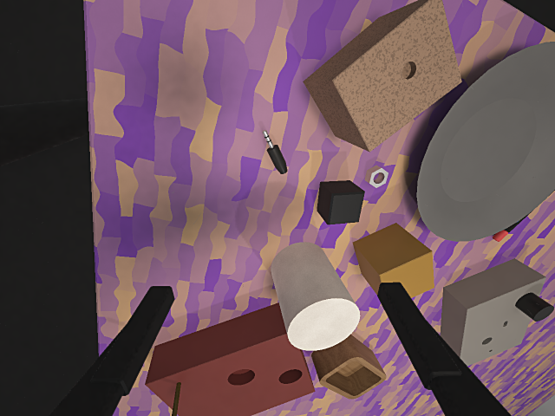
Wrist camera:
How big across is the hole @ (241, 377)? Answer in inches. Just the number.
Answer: 1.1
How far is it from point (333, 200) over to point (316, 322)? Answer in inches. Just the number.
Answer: 3.7
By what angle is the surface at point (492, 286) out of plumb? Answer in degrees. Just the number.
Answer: 0
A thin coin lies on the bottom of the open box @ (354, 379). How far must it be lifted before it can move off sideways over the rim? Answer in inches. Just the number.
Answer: 1.0
